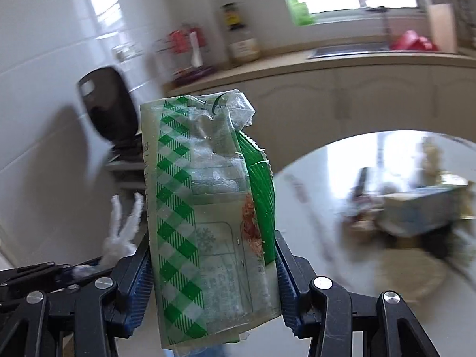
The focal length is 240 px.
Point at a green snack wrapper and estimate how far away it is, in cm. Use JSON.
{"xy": [209, 190], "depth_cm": 9.4}
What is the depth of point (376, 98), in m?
0.758
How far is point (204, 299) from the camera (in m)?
0.081
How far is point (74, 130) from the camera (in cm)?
80.2
